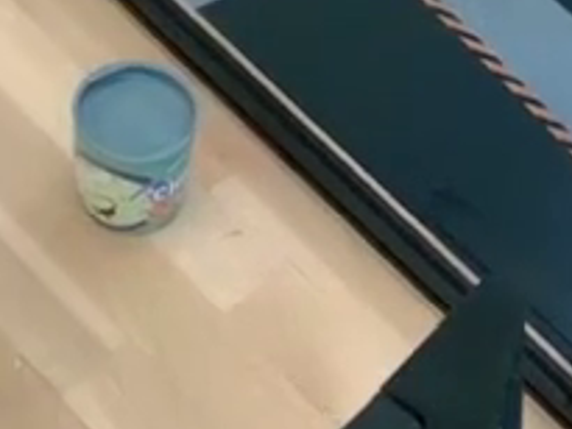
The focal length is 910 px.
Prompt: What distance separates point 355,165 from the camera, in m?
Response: 0.590 m.

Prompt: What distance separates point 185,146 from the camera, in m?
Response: 0.500 m.

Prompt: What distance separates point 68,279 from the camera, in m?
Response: 0.536 m.

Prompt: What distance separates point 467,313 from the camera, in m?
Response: 0.094 m.

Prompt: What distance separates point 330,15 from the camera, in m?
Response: 1.734 m.

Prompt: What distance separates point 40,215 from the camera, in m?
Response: 0.553 m.

